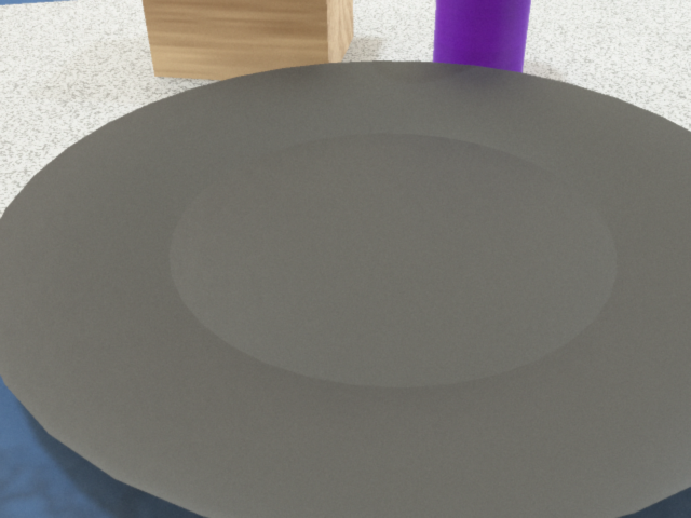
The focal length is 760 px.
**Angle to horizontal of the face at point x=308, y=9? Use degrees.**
90°

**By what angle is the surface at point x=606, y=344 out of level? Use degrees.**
17°

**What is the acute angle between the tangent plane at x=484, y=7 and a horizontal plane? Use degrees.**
90°

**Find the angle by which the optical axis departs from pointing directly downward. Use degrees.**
54°

